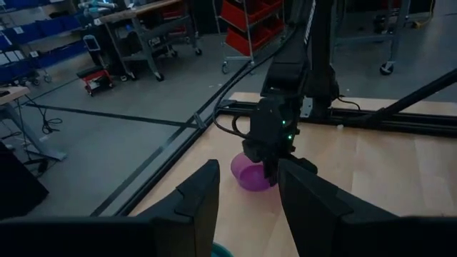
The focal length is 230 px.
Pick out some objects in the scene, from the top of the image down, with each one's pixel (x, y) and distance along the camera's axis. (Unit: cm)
blue storage bin: [70, 22], 500.8 cm
blue storage bin: [53, 26], 479.8 cm
blue storage bin: [31, 32], 456.5 cm
red storage bin: [236, 39], 310.9 cm
blue storage bin: [47, 59], 478.9 cm
blue storage bin: [21, 68], 448.9 cm
red rolling stool: [97, 78], 366.7 cm
wooden workbench: [16, 92], 179.8 cm
wooden workbench: [400, 174], 51.6 cm

